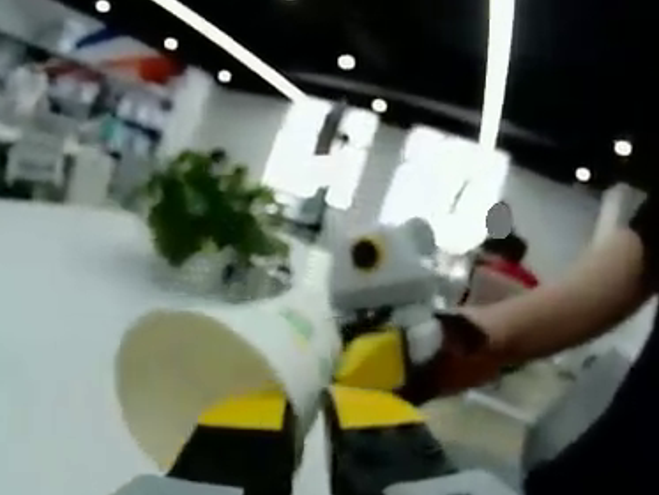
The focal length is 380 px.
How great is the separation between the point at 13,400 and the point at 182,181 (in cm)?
54.8

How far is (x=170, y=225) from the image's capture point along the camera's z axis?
0.767 meters

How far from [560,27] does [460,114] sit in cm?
223.2

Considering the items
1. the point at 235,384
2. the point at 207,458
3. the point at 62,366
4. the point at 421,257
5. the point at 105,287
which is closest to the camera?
the point at 207,458

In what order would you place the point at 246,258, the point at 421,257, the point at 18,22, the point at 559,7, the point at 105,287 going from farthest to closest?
the point at 18,22 > the point at 559,7 > the point at 246,258 > the point at 105,287 > the point at 421,257

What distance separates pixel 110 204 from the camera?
9.185 feet

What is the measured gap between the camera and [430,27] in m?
3.120

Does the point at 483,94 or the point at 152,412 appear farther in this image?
the point at 483,94

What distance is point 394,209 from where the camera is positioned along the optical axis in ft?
17.909

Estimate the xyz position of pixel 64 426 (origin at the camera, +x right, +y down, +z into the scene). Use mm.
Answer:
(-274, 196, 291)

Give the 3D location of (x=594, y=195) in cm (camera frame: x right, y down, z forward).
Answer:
(396.7, -70.6, 454.7)

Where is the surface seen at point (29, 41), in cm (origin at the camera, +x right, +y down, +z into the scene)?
(-374.6, -257.3, 305.0)

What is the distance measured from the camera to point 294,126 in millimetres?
5663

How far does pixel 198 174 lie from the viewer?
0.801 m

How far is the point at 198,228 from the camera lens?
767mm

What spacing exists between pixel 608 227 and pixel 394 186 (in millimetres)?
3210

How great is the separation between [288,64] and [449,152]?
2.707 meters

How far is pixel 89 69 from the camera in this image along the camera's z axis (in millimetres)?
4029

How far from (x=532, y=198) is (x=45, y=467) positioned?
5707 millimetres

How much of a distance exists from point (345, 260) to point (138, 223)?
115.4 cm

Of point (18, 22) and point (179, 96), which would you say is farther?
point (179, 96)

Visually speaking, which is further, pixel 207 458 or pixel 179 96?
pixel 179 96

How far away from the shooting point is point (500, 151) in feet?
16.505
